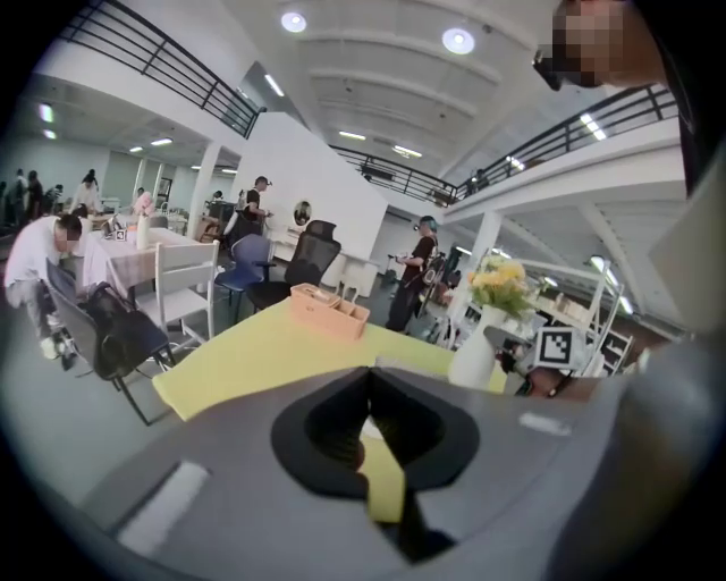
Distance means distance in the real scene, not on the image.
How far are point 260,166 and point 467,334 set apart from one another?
17.816 feet

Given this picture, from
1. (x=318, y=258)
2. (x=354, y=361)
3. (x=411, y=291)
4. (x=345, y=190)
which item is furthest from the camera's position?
(x=345, y=190)

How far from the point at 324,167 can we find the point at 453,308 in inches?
149.46

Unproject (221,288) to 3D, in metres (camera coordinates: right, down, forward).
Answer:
(-1.946, 0.059, 1.922)

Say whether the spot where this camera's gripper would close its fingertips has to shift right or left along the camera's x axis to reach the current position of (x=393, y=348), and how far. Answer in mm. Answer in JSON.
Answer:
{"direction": "right", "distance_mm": 103}

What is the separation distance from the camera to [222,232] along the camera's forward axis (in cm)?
275.5

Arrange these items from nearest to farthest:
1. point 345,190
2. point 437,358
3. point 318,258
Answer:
point 437,358, point 318,258, point 345,190

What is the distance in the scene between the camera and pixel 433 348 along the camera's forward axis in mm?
756

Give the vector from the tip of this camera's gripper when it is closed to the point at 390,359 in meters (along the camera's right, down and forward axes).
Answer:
(0.078, 0.200, 0.438)

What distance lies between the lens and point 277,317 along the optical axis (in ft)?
1.95

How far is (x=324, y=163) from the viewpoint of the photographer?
310.8 centimetres

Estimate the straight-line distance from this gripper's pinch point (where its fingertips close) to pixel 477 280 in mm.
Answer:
376

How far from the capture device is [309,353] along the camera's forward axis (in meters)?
0.48

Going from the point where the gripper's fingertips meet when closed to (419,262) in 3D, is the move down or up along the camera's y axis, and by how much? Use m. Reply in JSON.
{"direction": "up", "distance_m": 0.300}

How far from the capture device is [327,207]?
11.015ft

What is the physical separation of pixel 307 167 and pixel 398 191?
2.70m

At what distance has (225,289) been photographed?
1.93 metres

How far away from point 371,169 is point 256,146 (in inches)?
125.96

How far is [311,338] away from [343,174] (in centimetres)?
361.9

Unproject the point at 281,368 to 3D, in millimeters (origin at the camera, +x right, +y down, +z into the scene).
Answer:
(-218, 220, 395)

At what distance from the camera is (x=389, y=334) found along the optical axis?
764 millimetres

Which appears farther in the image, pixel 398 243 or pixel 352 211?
pixel 398 243

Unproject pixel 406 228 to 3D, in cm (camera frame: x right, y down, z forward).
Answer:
(139.8, -189.1, 553.9)

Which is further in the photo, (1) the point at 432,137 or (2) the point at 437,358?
(1) the point at 432,137

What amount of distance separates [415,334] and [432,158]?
721.2 cm

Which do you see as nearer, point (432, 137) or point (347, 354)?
point (347, 354)

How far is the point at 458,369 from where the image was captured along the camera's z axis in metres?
0.33
